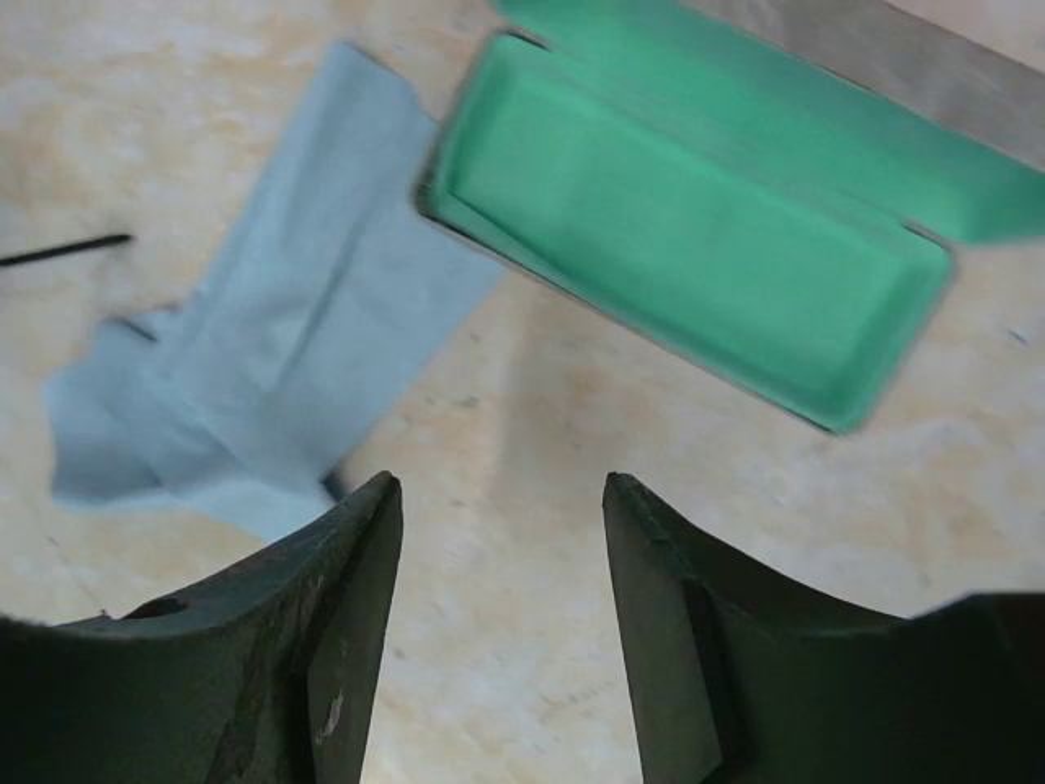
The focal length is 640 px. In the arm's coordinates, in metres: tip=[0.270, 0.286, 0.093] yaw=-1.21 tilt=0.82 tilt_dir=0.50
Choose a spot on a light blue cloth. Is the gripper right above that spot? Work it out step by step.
Light blue cloth: at (216, 407)
Spot straight below the gripper: (541, 441)
Offset right in the picture ≈ -0.123 m
Offset up in the picture ≈ 0.010 m
Picture right, in the arm's axes = (cos(yaw), sin(yaw)) = (cos(-1.21), sin(-1.21)) = (0.353, -0.936)
Picture up, in the arm's axes = (-sin(yaw), cos(yaw)) = (0.936, 0.353)
Move = offset right × picture right + offset up × picture up = -0.123 × (0.353, -0.936) + 0.010 × (0.936, 0.353) = (-0.034, 0.119) m
Goal = tip + move = (0.270, 0.286) + (-0.034, 0.119) = (0.236, 0.405) m
Distance to move = √((-0.034)² + 0.119²) = 0.124 m
Lined up (within 0.02 m)? 0.124 ≥ 0.02, so no
